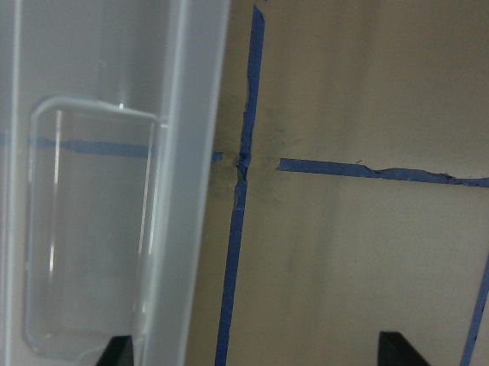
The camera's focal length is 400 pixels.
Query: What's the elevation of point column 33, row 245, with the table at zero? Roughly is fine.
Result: Its height is 0 centimetres.
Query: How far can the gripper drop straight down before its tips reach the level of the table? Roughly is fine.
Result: I'd estimate 17 centimetres.
